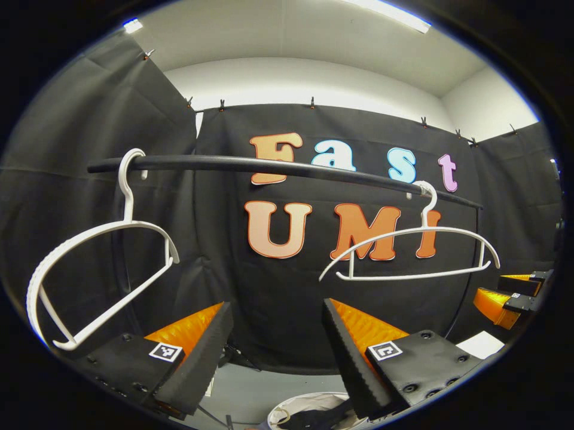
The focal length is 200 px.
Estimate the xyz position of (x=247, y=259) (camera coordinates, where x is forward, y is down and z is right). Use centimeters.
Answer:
(103.1, 28.5, -21.9)

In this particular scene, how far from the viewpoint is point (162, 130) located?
0.729 metres

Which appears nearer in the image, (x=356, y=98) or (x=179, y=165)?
(x=179, y=165)

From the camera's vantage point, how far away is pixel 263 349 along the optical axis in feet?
3.325

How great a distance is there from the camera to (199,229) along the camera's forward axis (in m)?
0.986

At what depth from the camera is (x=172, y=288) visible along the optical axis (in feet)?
2.495

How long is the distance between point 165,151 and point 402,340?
106.7cm

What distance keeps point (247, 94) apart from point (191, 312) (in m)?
1.695

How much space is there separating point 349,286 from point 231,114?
143.5cm

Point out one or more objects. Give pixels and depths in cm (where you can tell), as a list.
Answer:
- laundry hamper (307, 403)
- black rail (277, 166): 22.6 cm

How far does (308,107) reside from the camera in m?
1.078

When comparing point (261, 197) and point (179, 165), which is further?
point (261, 197)

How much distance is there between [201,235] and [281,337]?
0.898m

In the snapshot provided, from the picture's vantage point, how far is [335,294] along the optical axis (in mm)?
964

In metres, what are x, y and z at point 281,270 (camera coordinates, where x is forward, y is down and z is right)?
(0.993, 0.339, -0.025)

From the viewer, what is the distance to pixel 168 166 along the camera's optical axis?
0.642 ft

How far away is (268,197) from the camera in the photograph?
3.304ft
